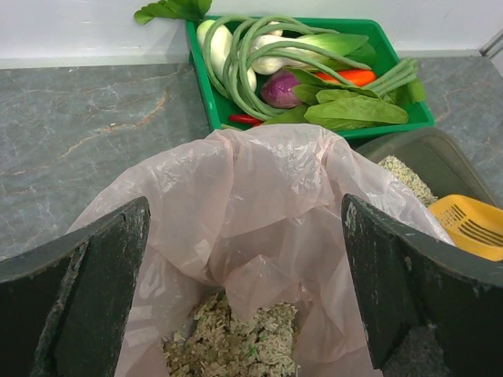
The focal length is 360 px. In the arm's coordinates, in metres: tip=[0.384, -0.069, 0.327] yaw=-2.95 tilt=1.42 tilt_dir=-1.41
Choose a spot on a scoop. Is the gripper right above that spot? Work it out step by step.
Scoop: at (485, 231)
Going straight down, the gripper lands at: (190, 310)
Offset right in the picture: about 0.358 m
Offset up in the picture: about 0.096 m
Picture right, in the arm's axes = (cos(yaw), sin(yaw)) = (cos(-2.95), sin(-2.95)) = (-0.982, -0.190)
Picture up, in the arm's axes = (-sin(yaw), cos(yaw)) = (0.190, -0.982)
Move = offset right * picture right + offset up * picture up = 0.358 * (-0.982, -0.190) + 0.096 * (0.190, -0.982) = (-0.333, -0.162) m
Target = tip + move = (0.384, -0.069) + (-0.333, -0.162) = (0.051, -0.231) m
Length of the move = sqrt((-0.333)^2 + (-0.162)^2) = 0.370 m
Lined up (within 0.02 m)? 0.370 >= 0.02, so no
